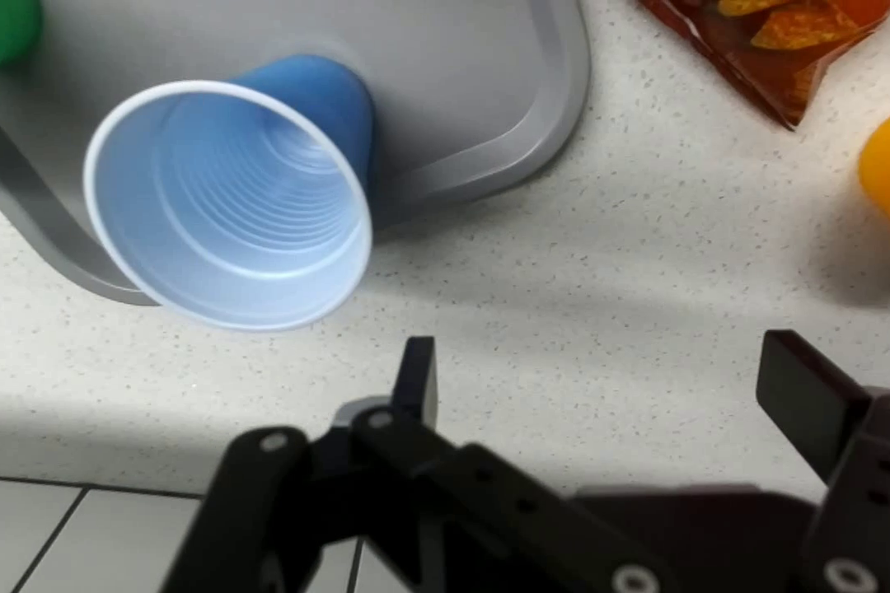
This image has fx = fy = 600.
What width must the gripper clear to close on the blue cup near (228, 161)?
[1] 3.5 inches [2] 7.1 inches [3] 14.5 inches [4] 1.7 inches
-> [1]
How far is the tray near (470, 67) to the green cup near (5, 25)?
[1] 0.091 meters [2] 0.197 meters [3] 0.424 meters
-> [2]
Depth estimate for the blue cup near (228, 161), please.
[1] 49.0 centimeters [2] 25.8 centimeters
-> [2]
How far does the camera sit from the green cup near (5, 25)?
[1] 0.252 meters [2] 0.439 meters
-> [1]
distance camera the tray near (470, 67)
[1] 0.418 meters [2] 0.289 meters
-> [2]
